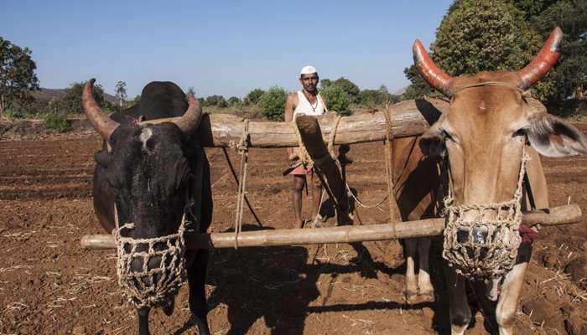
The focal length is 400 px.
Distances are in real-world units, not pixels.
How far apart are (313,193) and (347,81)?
54.9 metres

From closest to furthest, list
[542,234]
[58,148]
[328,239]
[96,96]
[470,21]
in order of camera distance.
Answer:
[328,239]
[542,234]
[58,148]
[470,21]
[96,96]

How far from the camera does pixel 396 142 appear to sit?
5.16 metres

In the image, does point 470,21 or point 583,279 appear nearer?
point 583,279

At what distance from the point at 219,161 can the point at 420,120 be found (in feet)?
38.3

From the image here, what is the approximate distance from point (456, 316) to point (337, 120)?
76.5 inches

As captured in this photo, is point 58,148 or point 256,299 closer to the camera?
point 256,299

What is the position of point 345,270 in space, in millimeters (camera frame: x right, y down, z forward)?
(678, 1350, 5316)

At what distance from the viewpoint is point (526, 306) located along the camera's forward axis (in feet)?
13.8

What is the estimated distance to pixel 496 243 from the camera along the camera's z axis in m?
2.31

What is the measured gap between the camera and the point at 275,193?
9.30m

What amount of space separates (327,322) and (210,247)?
1.79 metres

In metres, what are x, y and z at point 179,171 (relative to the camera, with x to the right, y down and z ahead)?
(-0.75, 0.02, 2.66)

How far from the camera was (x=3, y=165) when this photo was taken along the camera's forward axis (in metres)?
13.8

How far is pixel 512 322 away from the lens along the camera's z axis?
317cm

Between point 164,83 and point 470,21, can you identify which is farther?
point 470,21

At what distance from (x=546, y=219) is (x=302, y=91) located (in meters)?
4.14

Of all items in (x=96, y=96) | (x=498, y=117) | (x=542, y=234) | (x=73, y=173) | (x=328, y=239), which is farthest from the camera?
(x=96, y=96)

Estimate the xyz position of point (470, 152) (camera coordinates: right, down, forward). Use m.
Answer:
(1.08, -0.09, 2.46)

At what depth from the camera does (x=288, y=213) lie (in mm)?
7738

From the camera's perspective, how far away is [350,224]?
447 cm

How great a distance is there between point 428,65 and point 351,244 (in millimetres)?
3885

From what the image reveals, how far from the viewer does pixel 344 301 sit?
454cm
